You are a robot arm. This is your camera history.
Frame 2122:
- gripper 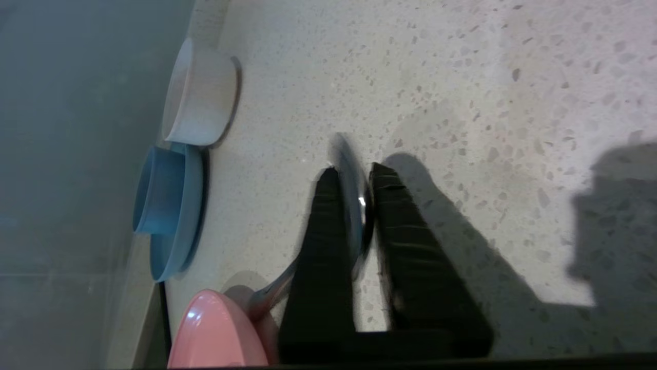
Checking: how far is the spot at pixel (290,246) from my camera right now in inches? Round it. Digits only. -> 9
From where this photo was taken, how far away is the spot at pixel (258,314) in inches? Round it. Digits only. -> 9
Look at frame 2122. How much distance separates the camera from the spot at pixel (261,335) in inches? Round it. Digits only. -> 9
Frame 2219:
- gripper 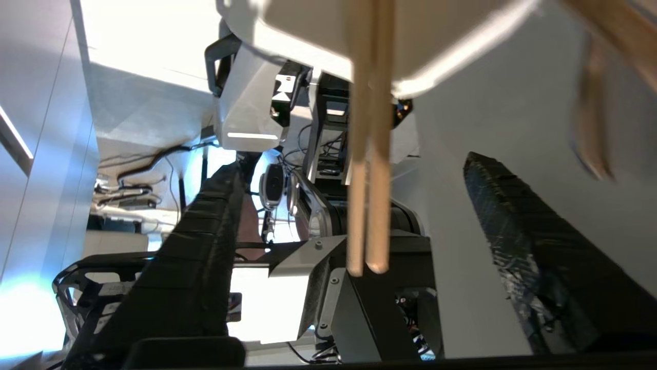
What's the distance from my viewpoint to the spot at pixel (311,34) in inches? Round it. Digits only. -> 4
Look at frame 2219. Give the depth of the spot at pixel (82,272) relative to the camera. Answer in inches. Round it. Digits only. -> 14
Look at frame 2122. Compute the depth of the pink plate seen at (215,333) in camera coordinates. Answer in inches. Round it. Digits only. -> 11
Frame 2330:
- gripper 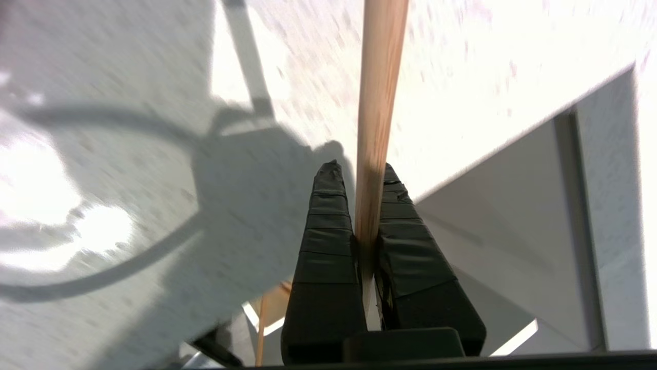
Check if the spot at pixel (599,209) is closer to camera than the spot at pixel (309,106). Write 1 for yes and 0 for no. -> 0
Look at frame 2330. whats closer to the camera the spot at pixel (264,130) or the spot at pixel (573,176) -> spot at pixel (264,130)
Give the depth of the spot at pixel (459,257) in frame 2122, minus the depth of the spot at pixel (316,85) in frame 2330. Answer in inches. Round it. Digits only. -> -1
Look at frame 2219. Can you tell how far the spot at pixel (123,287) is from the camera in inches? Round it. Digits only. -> 15
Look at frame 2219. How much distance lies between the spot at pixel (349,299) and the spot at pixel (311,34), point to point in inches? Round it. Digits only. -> 14
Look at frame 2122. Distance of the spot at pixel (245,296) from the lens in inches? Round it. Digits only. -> 11
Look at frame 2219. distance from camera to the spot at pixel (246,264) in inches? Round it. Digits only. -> 15
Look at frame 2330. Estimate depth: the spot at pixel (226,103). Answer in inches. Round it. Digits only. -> 5
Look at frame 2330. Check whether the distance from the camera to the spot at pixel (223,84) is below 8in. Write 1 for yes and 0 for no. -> 1
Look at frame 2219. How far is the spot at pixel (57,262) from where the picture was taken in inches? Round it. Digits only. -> 37
